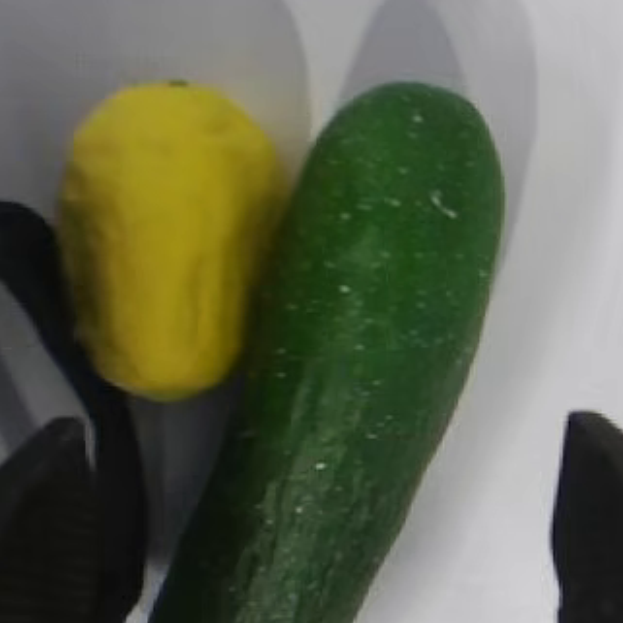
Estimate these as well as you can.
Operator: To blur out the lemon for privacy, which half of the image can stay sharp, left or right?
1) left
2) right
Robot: 2) right
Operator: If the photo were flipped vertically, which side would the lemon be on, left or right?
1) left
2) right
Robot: 1) left
